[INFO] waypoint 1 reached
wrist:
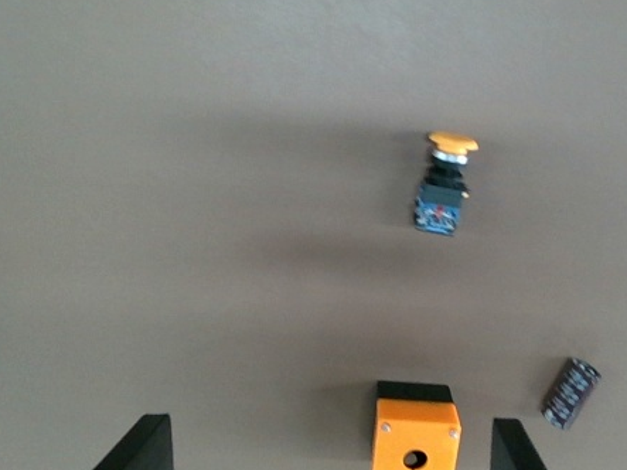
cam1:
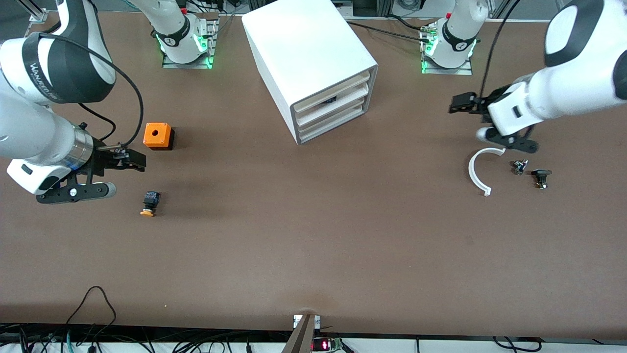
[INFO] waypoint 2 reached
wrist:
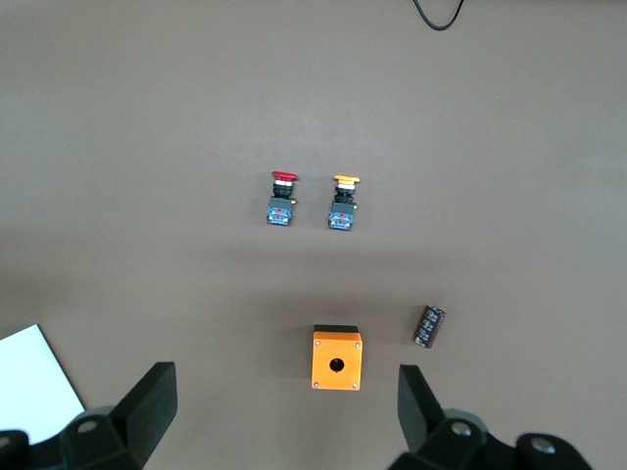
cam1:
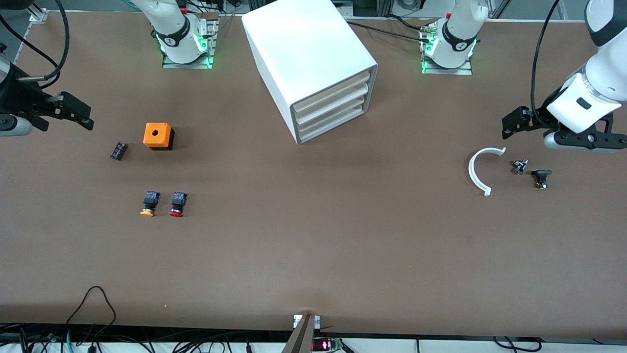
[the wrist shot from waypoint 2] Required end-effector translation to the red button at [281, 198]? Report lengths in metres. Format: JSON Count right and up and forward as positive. {"right_m": -0.036, "up_m": 0.068, "forward_m": 0.408}
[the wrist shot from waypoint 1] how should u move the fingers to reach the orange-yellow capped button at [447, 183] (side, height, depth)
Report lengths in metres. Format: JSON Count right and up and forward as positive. {"right_m": 0.074, "up_m": 0.067, "forward_m": 0.289}
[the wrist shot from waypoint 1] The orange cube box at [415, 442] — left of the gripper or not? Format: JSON {"value": false}
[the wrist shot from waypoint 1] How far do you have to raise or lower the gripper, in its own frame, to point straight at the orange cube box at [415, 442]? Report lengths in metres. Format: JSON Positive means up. {"up_m": -0.157}
